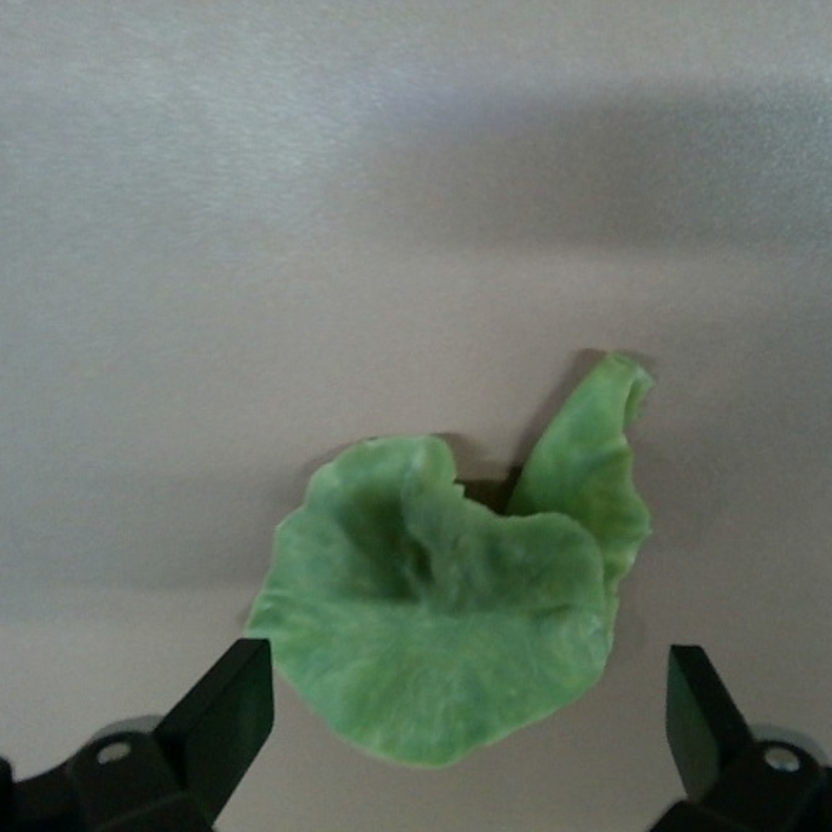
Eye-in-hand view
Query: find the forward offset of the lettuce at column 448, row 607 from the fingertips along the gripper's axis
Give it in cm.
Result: 1.3 centimetres.
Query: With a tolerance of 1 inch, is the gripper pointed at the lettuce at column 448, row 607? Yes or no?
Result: Yes.
